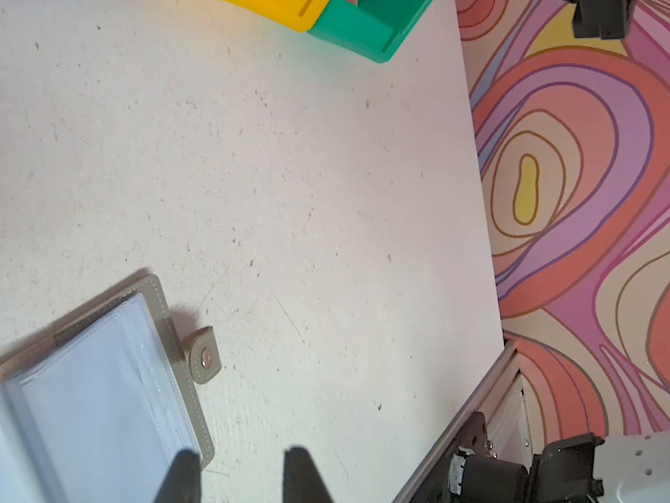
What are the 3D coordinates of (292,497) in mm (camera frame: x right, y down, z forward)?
(-8, 37, 84)

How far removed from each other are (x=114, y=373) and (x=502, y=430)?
61.4 cm

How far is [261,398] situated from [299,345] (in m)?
0.049

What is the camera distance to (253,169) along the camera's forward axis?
12.34 inches

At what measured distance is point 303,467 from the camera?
91mm

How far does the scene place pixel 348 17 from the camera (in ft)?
1.143

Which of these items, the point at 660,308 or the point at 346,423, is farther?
the point at 660,308

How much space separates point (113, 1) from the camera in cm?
22.3

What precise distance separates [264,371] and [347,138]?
7.96 inches

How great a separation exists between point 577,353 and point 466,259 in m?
0.243

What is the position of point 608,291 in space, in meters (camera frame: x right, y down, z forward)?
(0.355, 0.044, 0.747)

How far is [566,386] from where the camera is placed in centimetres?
79.9

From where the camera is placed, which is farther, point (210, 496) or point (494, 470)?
point (494, 470)

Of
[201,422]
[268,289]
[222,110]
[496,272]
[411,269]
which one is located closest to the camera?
[201,422]

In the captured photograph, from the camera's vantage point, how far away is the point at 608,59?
693mm

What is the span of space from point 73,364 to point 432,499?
15.56 inches

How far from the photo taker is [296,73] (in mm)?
362

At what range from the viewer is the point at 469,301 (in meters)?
0.657

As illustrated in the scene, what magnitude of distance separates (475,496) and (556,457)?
0.272 feet

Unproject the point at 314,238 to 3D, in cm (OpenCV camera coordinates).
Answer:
(-1.8, -1.0, 37.0)

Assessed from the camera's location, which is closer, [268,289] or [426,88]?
[268,289]

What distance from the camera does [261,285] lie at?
0.316 metres

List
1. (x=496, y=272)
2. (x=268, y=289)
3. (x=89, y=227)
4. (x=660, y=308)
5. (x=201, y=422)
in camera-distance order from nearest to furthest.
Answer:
(x=89, y=227), (x=201, y=422), (x=268, y=289), (x=660, y=308), (x=496, y=272)
